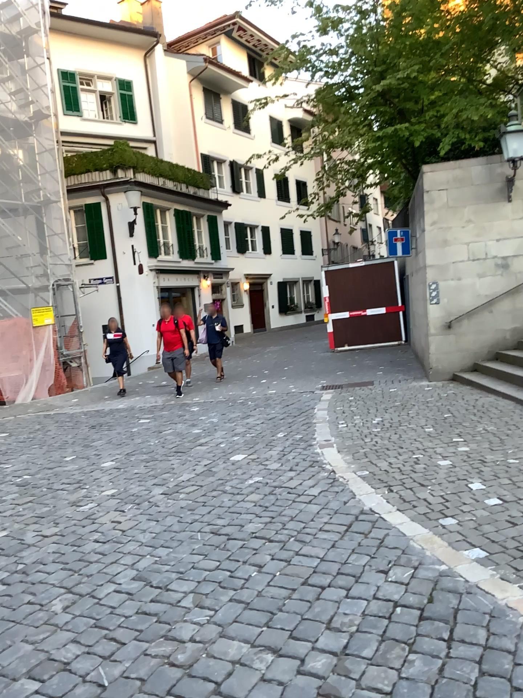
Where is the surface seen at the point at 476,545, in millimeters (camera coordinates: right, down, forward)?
(1196, 1126, 3201)

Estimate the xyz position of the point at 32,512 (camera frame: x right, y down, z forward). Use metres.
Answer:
(-1.73, 1.30, 4.40)

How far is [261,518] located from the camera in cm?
394

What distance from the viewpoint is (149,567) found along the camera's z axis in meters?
3.29

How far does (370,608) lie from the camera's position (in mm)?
2652

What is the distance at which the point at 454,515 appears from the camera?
364 cm

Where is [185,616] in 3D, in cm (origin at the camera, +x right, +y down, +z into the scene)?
(-35, 129, 273)

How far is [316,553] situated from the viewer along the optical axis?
330 cm

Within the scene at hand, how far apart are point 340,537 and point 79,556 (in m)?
1.59

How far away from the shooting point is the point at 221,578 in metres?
3.08

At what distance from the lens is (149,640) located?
2.55 metres

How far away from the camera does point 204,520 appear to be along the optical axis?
396 centimetres

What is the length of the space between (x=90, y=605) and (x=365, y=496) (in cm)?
207

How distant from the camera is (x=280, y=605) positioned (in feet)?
9.01
